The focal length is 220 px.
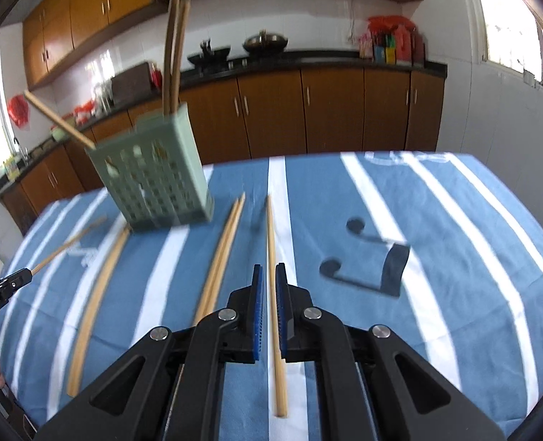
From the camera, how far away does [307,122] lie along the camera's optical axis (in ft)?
4.292

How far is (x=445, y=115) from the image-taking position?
3.891ft

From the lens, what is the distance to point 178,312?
187 millimetres

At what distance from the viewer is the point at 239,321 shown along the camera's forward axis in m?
0.076

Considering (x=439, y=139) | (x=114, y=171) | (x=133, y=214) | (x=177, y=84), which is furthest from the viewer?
(x=439, y=139)

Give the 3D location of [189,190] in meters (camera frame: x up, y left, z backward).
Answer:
(0.036, 0.097, -0.249)

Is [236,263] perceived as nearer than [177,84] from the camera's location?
No

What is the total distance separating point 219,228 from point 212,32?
1.835 meters

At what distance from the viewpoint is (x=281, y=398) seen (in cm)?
12.4

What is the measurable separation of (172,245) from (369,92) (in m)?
1.467

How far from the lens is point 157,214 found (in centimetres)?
26.6

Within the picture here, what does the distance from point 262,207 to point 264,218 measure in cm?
2.3

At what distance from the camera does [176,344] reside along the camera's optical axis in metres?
0.064

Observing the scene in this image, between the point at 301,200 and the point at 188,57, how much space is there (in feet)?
4.913

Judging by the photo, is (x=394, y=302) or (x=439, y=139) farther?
(x=439, y=139)

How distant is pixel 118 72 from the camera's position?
4.264 ft

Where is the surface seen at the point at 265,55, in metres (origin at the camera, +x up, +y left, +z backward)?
(1.114, 0.038, -1.197)

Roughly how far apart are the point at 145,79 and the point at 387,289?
6.847 ft

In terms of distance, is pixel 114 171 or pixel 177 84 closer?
pixel 177 84

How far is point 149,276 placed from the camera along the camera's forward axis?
0.729 ft

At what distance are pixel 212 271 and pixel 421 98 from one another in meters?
1.756

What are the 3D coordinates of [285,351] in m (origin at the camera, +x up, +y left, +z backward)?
(-0.044, -0.005, -0.065)

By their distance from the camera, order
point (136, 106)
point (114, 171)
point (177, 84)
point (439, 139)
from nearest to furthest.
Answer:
point (177, 84) < point (114, 171) < point (136, 106) < point (439, 139)
